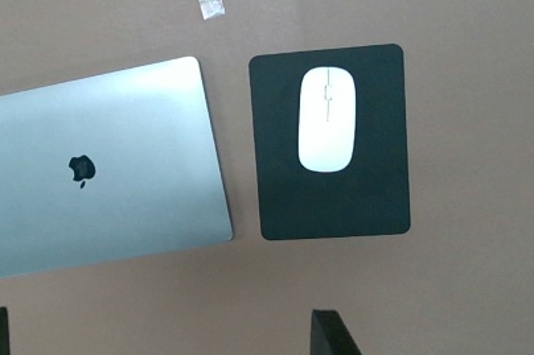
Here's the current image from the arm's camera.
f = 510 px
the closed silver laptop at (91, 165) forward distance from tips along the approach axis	41 cm.
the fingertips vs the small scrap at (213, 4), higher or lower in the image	Lower.
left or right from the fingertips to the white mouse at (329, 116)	Right.
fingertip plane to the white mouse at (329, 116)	40 cm.
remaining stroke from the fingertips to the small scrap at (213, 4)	41 cm.
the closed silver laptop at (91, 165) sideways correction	10 cm left.
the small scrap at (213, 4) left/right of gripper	Right.
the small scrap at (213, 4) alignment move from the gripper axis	3 cm right; 16 cm up.
